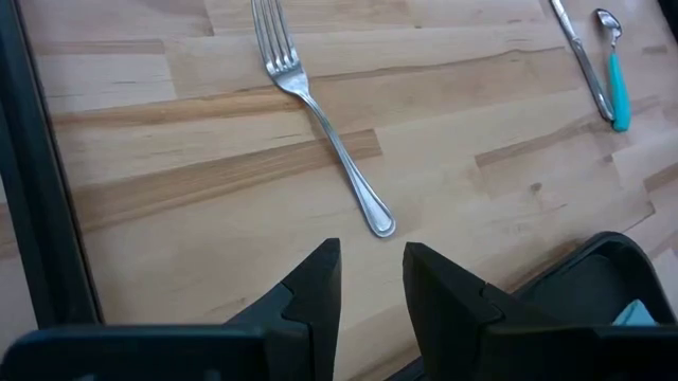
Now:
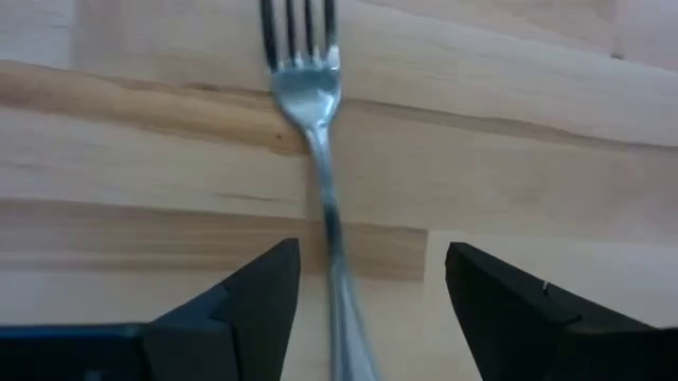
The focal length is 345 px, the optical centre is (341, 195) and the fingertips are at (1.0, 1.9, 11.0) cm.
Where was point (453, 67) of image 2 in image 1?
[348, 51]
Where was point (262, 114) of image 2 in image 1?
[275, 96]
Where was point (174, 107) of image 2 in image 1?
[233, 103]
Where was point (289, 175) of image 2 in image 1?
[299, 120]
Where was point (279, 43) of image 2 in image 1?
[268, 59]
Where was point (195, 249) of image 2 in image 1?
[270, 169]
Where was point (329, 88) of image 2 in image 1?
[301, 73]
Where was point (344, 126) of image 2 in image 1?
[315, 90]
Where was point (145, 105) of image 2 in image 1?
[219, 106]
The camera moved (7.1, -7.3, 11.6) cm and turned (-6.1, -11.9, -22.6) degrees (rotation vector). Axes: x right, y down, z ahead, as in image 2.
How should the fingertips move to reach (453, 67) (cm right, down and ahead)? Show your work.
Match in image 1: (348, 51)
Lens distortion: small
Without the rotation = (348, 51) rotated by (6.1, 11.9, 22.6) degrees = (490, 29)
Parallax in y = 29 − 67 = -38 px
Pixels from centre = 29 − 195 = -166 px
Depth = (focal length × move down − pixels from centre × move ahead) ÷ parallax = (345 × (-7.3) − (-166) × 11.6) ÷ (-38) = (-2518.5 − (-1925.6)) ÷ (-38) = -592.9 ÷ (-38) = 15.6 cm
Right of the camera = (x − centre x) × depth ÷ focal length = (453 − 341) × 15.6 ÷ 345 = 5.1 cm
Down from the camera = (y − centre y) × depth ÷ focal length = (67 − 195) × 15.6 ÷ 345 = -5.8 cm
From the fingertips = (right, down, depth) − fingertips = (5.1, -5.8, 15.6) − (1.0, 1.9, 11.0) = (4.1, -7.7, 4.6) cm
Between the fingers? no
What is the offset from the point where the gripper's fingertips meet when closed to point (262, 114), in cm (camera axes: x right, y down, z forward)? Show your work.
Match in image 1: (275, 96)
Lens distortion: small
Without the rotation = (275, 96) rotated by (6.1, 11.9, 22.6) degrees = (396, 52)
Parallax in x = 396 − 262 = 134 px
Pixels from centre = 396 − 341 = 55 px
Depth = (focal length × move right − pixels from centre × move ahead) ÷ parallax = (345 × 7.1 − 55 × 11.6) ÷ 134 = (2449.5 − 638) ÷ 134 = 1811.5 ÷ 134 = 13.5 cm
Right of the camera = (x − centre x) × depth ÷ focal length = (262 − 341) × 13.5 ÷ 345 = -3.1 cm
Down from the camera = (y − centre y) × depth ÷ focal length = (114 − 195) × 13.5 ÷ 345 = -3.2 cm
From the fingertips = (right, down, depth) − fingertips = (-3.1, -3.2, 13.5) − (1.0, 1.9, 11.0) = (-4.1, -5.1, 2.5) cm
Between the fingers? no
